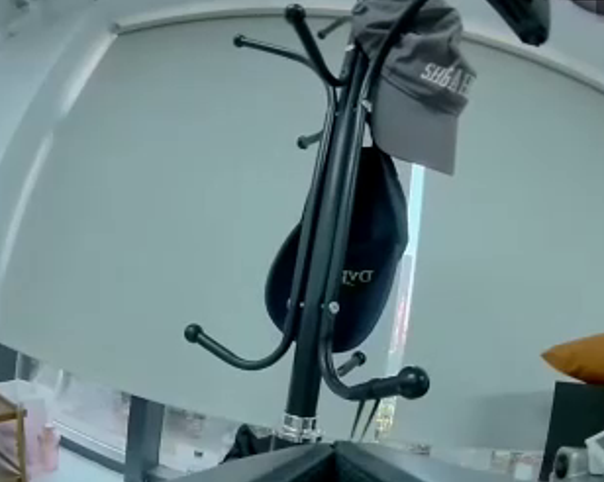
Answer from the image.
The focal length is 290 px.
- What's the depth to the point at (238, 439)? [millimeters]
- 726 mm
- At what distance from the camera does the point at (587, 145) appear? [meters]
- 1.000 m
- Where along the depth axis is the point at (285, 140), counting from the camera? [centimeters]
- 110.6 cm
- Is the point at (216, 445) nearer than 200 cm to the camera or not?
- yes
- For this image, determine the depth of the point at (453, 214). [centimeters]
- 94.2 cm
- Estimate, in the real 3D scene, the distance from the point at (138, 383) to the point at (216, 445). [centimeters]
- 35.5 cm
